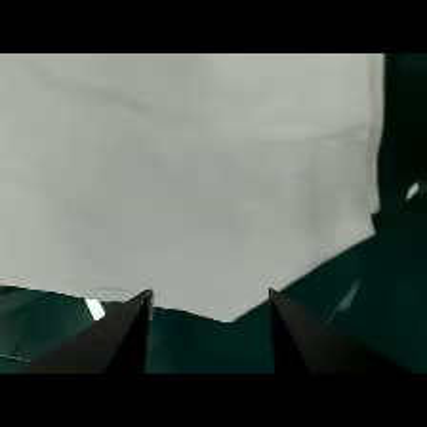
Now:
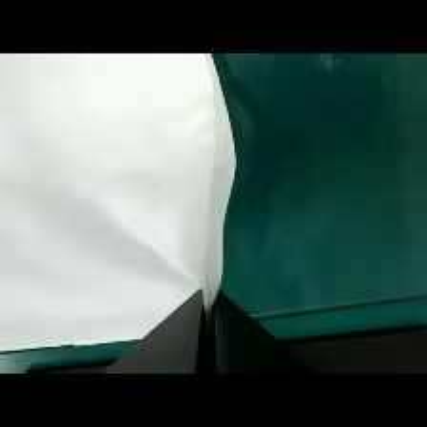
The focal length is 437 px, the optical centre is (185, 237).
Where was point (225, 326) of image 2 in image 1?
on the gripper
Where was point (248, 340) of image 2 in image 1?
on the gripper
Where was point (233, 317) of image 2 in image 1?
on the gripper
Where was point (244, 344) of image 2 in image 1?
on the gripper
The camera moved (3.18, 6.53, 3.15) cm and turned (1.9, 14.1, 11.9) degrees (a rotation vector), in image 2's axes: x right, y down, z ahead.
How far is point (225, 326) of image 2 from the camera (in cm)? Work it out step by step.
Match in image 1: it moves with the camera, so can't triangulate
Depth ≈ 13.0 cm
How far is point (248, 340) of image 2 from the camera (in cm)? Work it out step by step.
Match in image 1: it moves with the camera, so can't triangulate
Depth ≈ 11.9 cm
